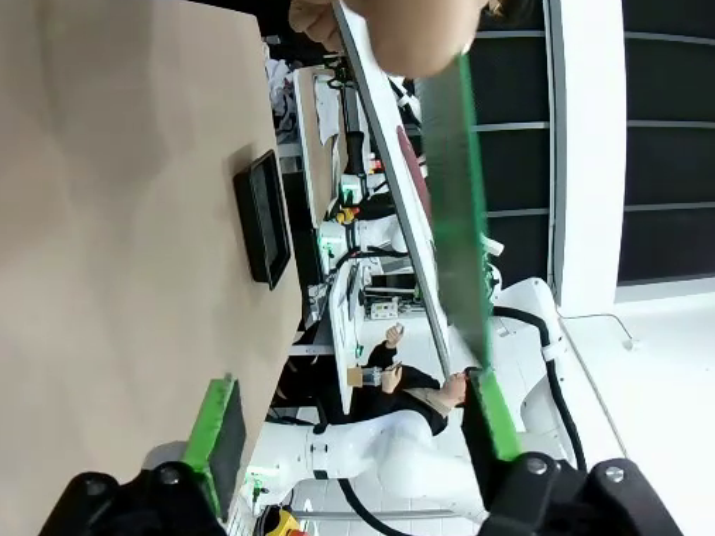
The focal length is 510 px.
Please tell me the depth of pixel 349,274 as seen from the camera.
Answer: 8.3 ft
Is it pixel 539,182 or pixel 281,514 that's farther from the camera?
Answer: pixel 539,182
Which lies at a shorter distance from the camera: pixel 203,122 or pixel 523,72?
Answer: pixel 203,122
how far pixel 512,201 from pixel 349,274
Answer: 9.2 ft
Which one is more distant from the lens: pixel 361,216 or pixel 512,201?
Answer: pixel 512,201
